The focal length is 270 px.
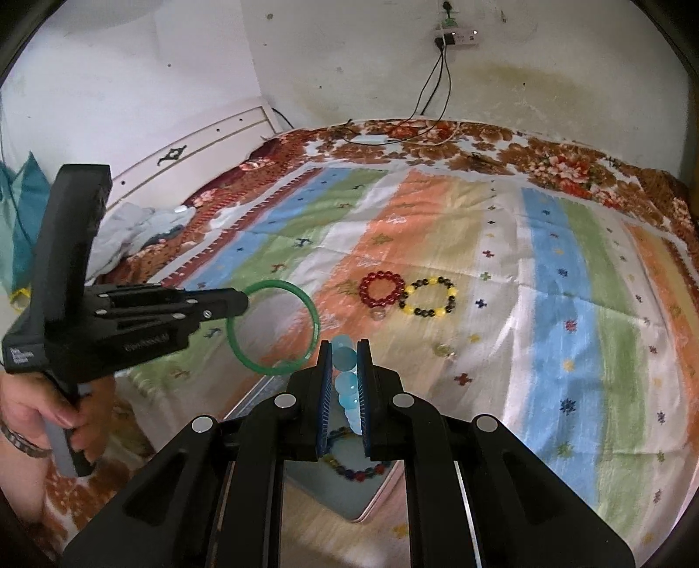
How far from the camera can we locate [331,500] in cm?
18.4

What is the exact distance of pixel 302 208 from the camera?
61.5 cm

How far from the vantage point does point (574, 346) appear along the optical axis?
0.248 meters

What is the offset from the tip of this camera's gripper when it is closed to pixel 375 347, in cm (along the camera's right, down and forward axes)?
(3.1, 3.6, 18.3)

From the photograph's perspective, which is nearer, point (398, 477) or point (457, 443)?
point (457, 443)

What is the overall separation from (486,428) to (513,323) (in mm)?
292

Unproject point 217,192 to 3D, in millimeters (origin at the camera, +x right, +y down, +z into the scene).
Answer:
(-449, -323, 806)

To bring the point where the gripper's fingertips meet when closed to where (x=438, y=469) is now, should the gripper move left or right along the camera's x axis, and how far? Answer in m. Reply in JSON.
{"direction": "right", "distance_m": 0.019}

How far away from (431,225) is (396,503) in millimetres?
452

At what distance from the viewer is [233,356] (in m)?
0.317

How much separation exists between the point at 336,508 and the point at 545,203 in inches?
27.84

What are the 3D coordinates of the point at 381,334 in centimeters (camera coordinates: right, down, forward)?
(4.0, 5.9, 32.5)

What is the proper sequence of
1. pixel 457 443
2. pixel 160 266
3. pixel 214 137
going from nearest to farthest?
pixel 457 443, pixel 160 266, pixel 214 137

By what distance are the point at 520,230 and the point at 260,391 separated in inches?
19.61

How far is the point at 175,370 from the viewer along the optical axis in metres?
0.309

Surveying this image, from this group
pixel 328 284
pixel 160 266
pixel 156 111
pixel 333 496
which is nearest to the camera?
pixel 333 496

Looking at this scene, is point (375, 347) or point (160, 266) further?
point (160, 266)

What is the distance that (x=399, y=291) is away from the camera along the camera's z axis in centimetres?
37.0

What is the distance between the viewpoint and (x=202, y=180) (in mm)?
913

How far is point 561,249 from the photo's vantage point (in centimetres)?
37.3

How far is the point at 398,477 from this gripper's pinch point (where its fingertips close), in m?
0.151

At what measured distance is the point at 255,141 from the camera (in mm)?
1092

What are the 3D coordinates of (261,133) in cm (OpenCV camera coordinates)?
(-42.4, -74.6, 111.4)

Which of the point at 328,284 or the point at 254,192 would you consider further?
the point at 254,192

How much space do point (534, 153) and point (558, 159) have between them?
3.72 inches

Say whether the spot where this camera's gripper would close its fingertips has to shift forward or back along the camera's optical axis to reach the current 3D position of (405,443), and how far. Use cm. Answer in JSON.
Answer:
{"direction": "back", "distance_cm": 6.6}

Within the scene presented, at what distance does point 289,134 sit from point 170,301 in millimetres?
1161
